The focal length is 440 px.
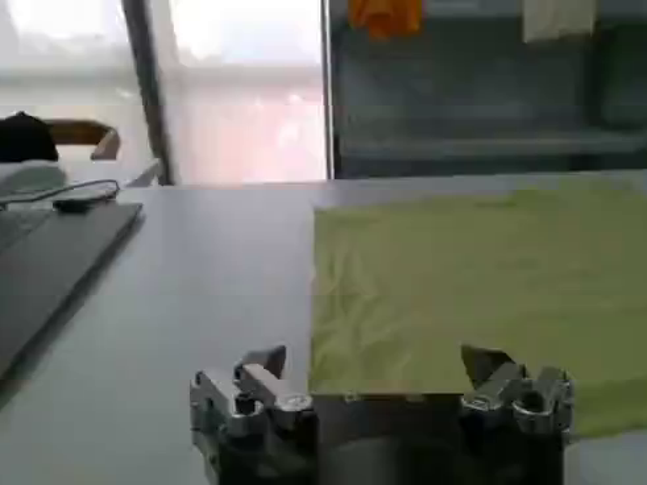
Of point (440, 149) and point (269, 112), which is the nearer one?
point (440, 149)

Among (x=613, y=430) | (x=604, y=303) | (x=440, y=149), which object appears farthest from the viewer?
(x=440, y=149)

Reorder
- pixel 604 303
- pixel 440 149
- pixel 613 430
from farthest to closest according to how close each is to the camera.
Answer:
pixel 440 149
pixel 604 303
pixel 613 430

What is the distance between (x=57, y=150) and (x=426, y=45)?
4.576 ft

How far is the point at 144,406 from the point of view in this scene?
0.269m

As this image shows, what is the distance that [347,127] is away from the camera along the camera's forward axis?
1.451 metres

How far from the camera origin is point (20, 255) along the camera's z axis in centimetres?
45.0

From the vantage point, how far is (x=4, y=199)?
26.38 inches

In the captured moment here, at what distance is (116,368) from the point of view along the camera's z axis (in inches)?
11.92

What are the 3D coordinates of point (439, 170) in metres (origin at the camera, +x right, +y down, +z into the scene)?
(0.434, -0.268, 1.602)

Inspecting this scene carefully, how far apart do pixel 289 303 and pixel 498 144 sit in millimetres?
1052

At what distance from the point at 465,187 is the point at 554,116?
1.172 metres

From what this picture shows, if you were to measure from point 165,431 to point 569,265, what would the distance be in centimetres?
37.4

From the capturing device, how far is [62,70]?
173.8 cm

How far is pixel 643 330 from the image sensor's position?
307 millimetres

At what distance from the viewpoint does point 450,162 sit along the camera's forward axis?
156.3 centimetres

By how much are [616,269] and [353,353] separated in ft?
0.912

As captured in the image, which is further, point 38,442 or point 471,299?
point 471,299

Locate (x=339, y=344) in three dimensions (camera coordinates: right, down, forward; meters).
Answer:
(0.012, 0.072, 0.308)

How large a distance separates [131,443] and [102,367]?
0.081 m

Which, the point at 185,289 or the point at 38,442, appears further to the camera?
the point at 185,289

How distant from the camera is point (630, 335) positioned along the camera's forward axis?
30.1cm

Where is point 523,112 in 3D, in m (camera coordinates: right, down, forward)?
(0.735, -0.476, 1.551)
